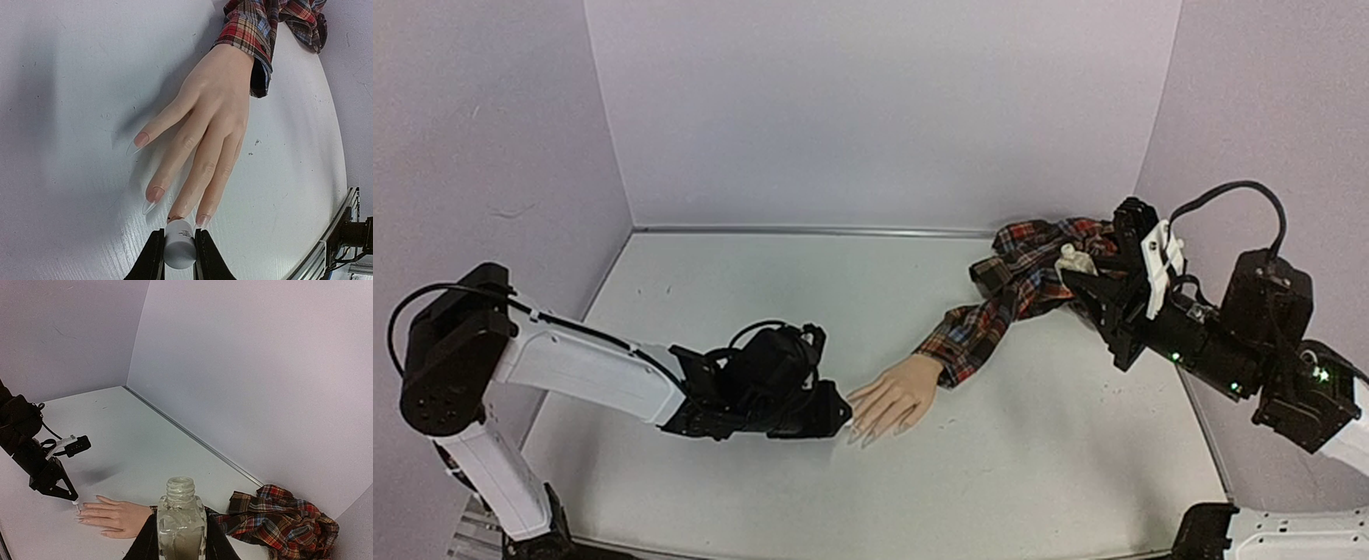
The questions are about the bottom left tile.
**Question:** the depth at the bunched sleeve cloth located at (280, 519) in metres? Reply in plain English.
**Answer:** The bunched sleeve cloth located at (280, 519) sits about 0.42 m away.

**Question:** Point (160, 382) or point (126, 452): which one is farther away from the camera? Reply in plain English.
**Answer:** Point (160, 382) is further.

**Question:** Estimate the distance that separates the bunched sleeve cloth located at (280, 519) and point (160, 382). Measure in metres. Reply in plain English.
**Answer:** About 0.71 m, straight-line.

**Question:** If you measured straight from point (71, 430) to point (124, 390) with a ruler, what would you get in metres? Reply in plain English.
**Answer:** Looks like 0.41 m.

**Question:** How far into the scene is point (44, 288), counting from the camera in metres? Reply in plain English.
**Answer:** Estimated at 0.48 m.

